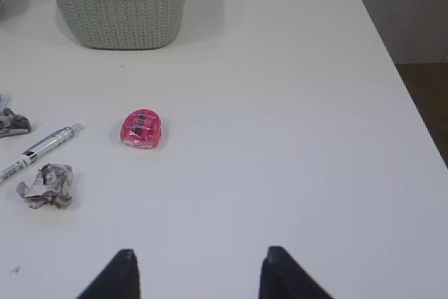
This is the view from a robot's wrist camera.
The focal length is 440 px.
Would moving the gripper to the right take it away from the basket near (130, 10)?
=> yes
Can you tell me whether moving the gripper 700 mm forward would bring its fingertips beyond the basket near (130, 10)?
=> yes
